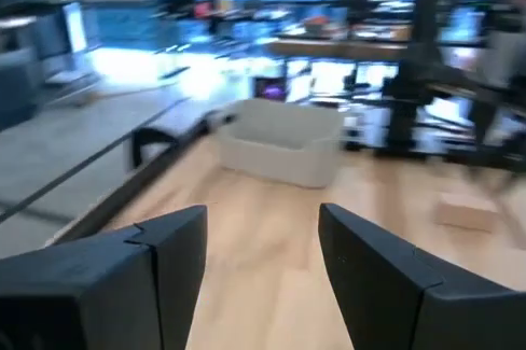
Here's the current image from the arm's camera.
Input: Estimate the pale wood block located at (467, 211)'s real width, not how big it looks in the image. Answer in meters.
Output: I'd say 0.041 m.
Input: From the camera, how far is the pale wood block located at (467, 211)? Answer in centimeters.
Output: 41.6 cm.
